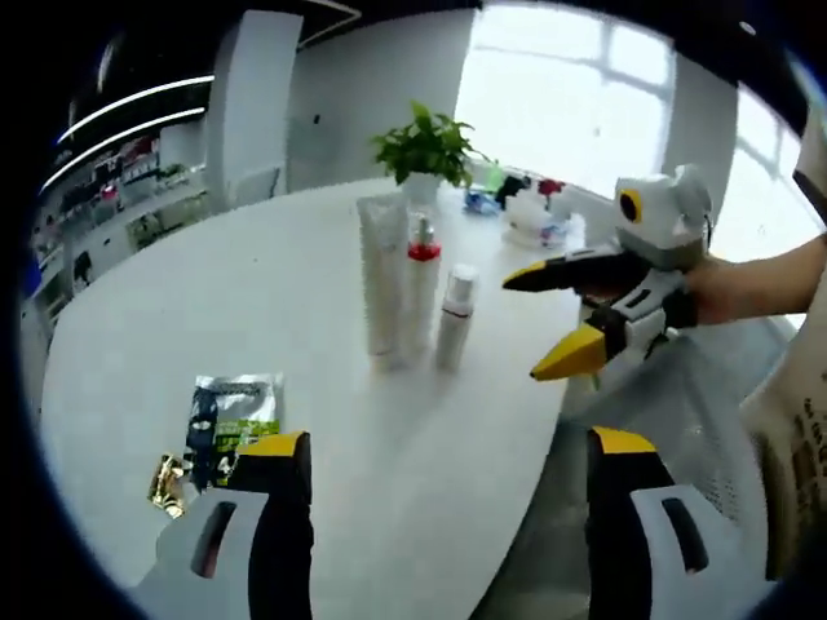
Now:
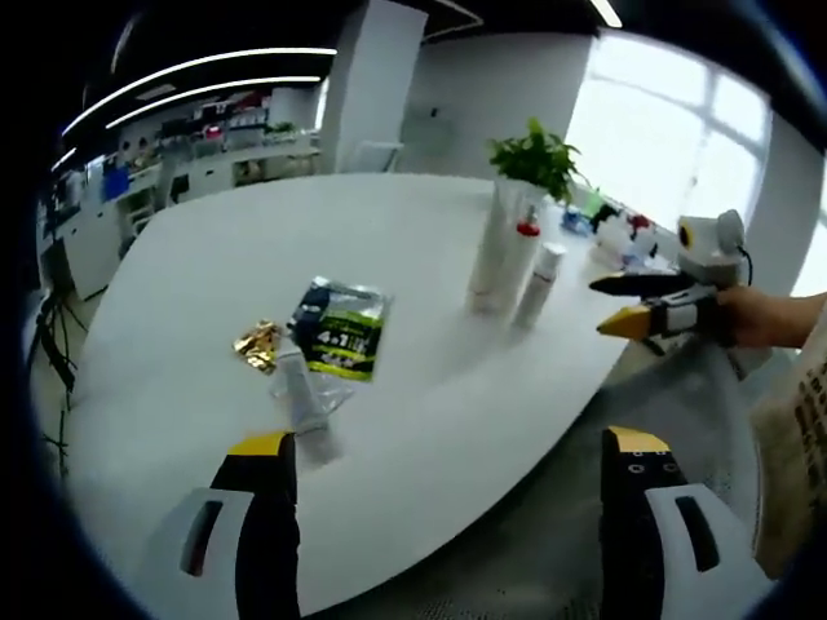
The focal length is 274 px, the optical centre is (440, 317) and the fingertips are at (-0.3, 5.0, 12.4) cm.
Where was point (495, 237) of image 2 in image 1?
[383, 281]
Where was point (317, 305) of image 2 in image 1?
[206, 419]
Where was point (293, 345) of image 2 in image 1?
[196, 489]
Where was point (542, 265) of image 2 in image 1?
[453, 299]
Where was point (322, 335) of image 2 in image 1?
[221, 463]
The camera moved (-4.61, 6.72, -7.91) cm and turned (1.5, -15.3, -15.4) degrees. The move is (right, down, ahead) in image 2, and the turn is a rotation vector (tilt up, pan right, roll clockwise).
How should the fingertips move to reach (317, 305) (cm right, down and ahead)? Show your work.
Same point in image 1: (206, 419)
Lens distortion: too large to triangulate
Estimated depth ≈ 32.7 cm
Right of the camera ≈ -15.8 cm
Down from the camera ≈ -1.6 cm
From the fingertips = (right, down, depth) − fingertips = (-15.8, -1.6, 32.7) − (-0.3, 5.0, 12.4) = (-15.5, -6.6, 20.3) cm
Between the fingers? no
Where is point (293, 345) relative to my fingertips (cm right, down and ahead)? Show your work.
Same point in image 1: (196, 489)
Lens distortion: too large to triangulate
Estimated depth ≈ 25.3 cm
Right of the camera ≈ -15.1 cm
Down from the camera ≈ 2.9 cm
From the fingertips = (right, down, depth) − fingertips = (-15.1, 2.9, 25.3) − (-0.3, 5.0, 12.4) = (-14.8, -2.1, 12.9) cm
Between the fingers? no
